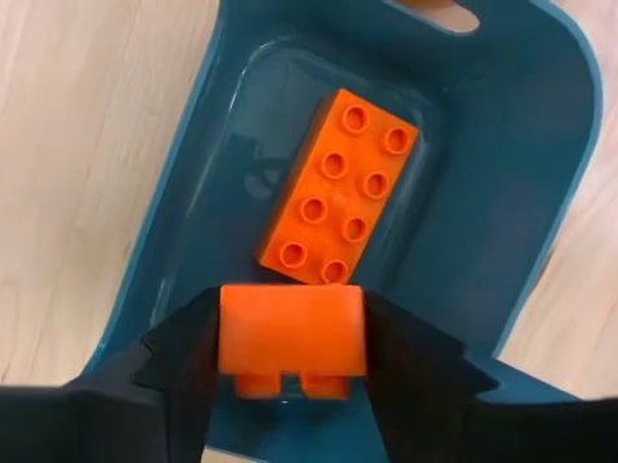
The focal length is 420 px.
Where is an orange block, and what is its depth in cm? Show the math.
Position in the image: (294, 337)
Opposite edges: (291, 284), (291, 377)
Apparent span = 377 - 284 = 93 px
Actual span ≈ 2.0 cm
Depth = focal length × actual span / apparent span = 420 × 2.0 / 93 = 9.0 cm
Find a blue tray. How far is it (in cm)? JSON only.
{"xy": [558, 193], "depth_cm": 11.2}
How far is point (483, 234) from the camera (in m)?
0.136
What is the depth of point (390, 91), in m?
0.171
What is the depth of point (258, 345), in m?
0.090
